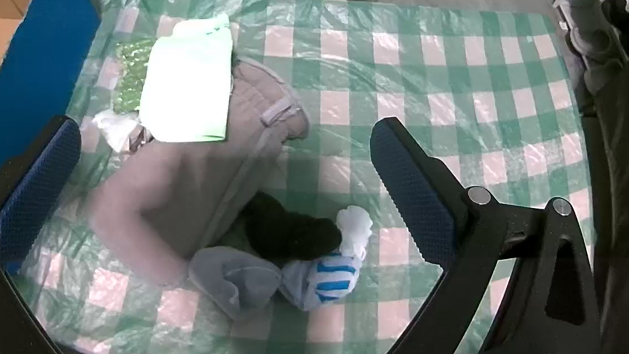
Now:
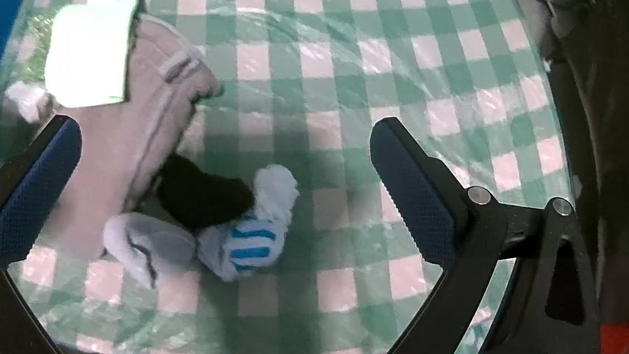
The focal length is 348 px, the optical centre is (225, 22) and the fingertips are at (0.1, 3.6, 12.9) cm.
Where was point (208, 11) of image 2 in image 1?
[294, 55]
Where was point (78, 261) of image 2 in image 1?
[153, 288]
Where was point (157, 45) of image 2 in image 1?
[257, 88]
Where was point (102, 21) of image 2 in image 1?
[202, 58]
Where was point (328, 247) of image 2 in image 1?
[388, 281]
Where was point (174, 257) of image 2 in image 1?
[261, 289]
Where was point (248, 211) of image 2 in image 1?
[335, 249]
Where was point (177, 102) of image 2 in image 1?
[272, 143]
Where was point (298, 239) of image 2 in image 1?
[367, 274]
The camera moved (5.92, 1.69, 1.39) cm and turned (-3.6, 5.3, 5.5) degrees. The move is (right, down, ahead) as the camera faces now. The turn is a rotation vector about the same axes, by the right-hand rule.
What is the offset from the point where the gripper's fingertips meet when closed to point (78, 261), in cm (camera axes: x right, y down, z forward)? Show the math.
Match in image 1: (153, 288)
Lens distortion: too large to triangulate
Depth by eye ~ 21.4 cm
Right of the camera ~ -11.9 cm
Down from the camera ~ 19.4 cm
From the fingertips = (right, down, depth) - fingertips = (-11.9, 19.4, 21.4) - (0.1, 3.6, 12.9) = (-12.0, 15.8, 8.5) cm
If I closed now, would that point be between the fingertips? no
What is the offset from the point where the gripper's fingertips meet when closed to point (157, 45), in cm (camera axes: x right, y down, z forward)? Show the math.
Match in image 1: (257, 88)
Lens distortion: small
Corrected for the turn = (257, 88) rotated by (3.6, -5.3, -5.5) degrees = (230, 64)
Shift in x = 230 - 157 = 73 px
Pixels from centre = 230 - 225 = 5 px
Depth = (focal length * move right - pixels from centre * move ahead) / shift = (348 * 5.92 - 5 * 1.39) / 73 = (2060.16 - 6.95) / 73 = 2053.21 / 73 = 28.1 cm
Right of the camera = (x - centre x) * depth / focal length = (157 - 225) * 28.1 / 348 = -5.5 cm
Down from the camera = (y - centre y) * depth / focal length = (45 - 22) * 28.1 / 348 = 1.9 cm
From the fingertips = (right, down, depth) - fingertips = (-5.5, 1.9, 28.1) - (0.1, 3.6, 12.9) = (-5.6, -1.7, 15.2) cm
If I closed now, would that point be between the fingertips? no
